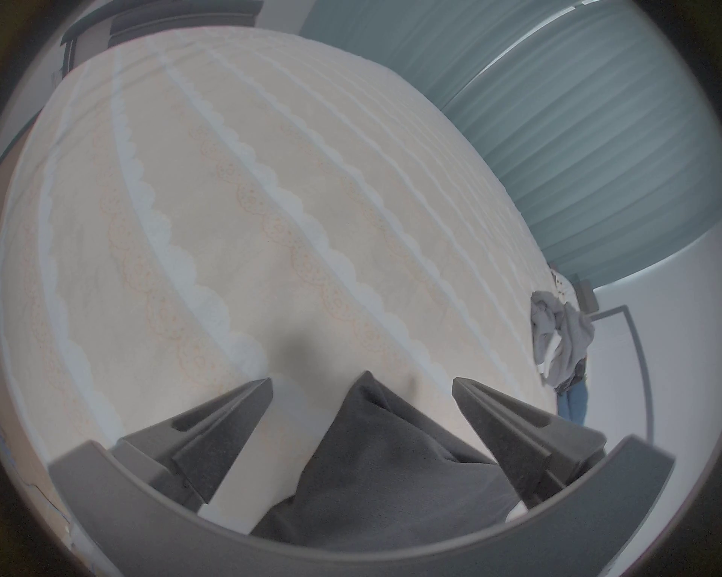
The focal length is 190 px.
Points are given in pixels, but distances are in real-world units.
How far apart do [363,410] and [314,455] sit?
0.036 metres

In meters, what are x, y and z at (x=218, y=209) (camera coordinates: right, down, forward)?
(-0.083, -0.047, 0.095)

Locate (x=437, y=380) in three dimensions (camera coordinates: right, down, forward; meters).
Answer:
(0.062, 0.073, 0.140)

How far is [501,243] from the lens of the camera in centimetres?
34.3

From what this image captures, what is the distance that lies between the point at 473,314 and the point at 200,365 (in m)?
0.232

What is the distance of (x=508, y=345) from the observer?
0.227 metres

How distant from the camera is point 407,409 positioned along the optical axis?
0.107 meters

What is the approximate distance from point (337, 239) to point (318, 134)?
0.413 feet

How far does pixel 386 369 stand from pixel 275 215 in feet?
0.398

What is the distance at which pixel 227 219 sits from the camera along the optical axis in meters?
0.097

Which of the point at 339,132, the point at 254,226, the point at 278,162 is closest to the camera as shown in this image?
the point at 254,226

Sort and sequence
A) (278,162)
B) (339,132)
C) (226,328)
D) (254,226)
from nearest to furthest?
(226,328), (254,226), (278,162), (339,132)

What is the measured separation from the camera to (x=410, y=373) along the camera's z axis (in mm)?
128

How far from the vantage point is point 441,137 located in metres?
0.419

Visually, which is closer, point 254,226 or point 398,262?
point 254,226

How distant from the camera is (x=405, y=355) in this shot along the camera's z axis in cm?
13.1

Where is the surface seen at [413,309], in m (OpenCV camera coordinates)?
(0.042, 0.016, 0.148)

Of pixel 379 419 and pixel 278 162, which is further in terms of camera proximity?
pixel 278 162

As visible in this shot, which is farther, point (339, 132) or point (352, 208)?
point (339, 132)

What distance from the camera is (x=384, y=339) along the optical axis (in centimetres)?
12.6

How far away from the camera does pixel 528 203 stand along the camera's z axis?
0.972 m

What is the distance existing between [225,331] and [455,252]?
230 mm

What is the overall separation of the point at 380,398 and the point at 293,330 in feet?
0.208
